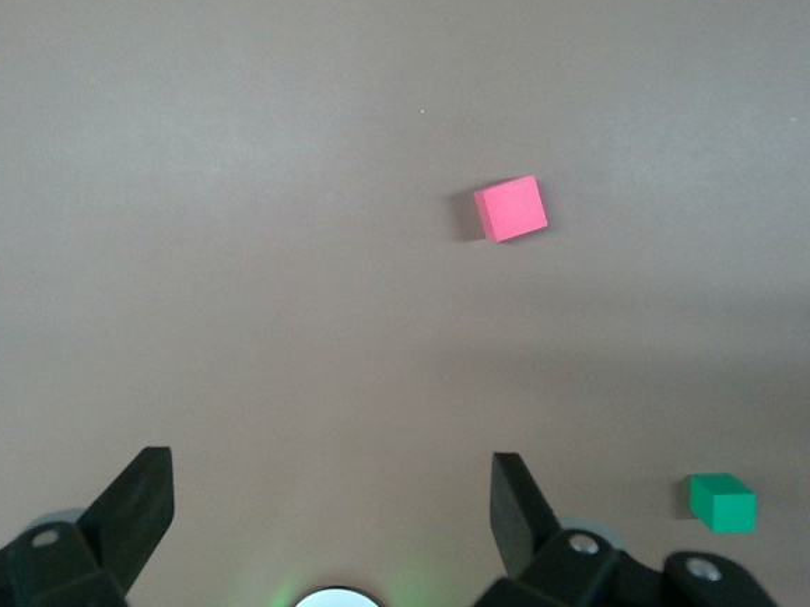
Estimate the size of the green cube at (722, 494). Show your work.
True size ≈ 7.1 cm
Opposite edges: (722, 473), (722, 532)
Apparent size = 532 - 473 = 59 px
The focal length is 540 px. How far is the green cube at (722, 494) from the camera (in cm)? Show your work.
Distance from the camera = focal length * true size / apparent size = 540 * 7.1 / 59 = 65.0 cm
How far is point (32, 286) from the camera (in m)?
0.69
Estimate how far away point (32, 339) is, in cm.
70.4
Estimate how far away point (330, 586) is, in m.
0.73
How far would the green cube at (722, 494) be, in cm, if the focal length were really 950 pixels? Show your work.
Distance from the camera = focal length * true size / apparent size = 950 * 7.1 / 59 = 114.3 cm
